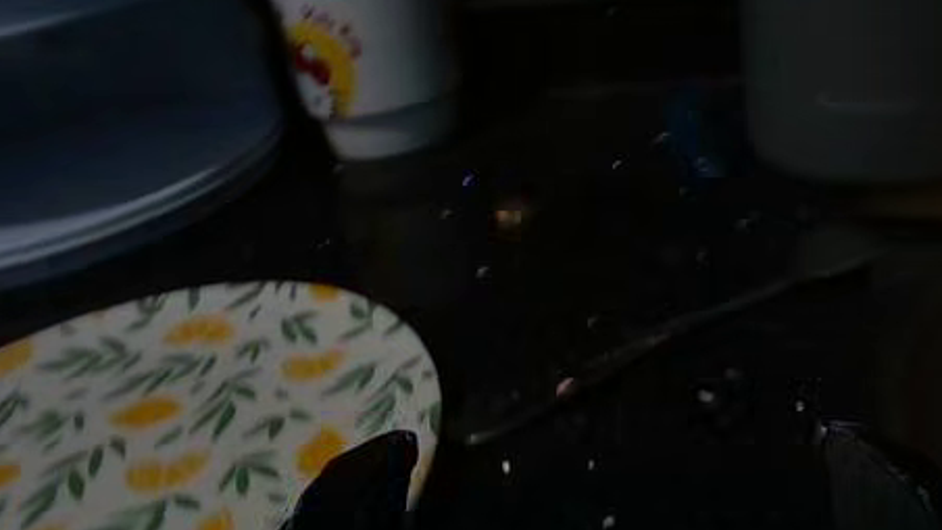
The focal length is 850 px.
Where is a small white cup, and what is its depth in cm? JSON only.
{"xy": [361, 21], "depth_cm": 38.3}
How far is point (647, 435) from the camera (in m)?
0.220
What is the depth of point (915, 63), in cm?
29.2
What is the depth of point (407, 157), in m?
0.420
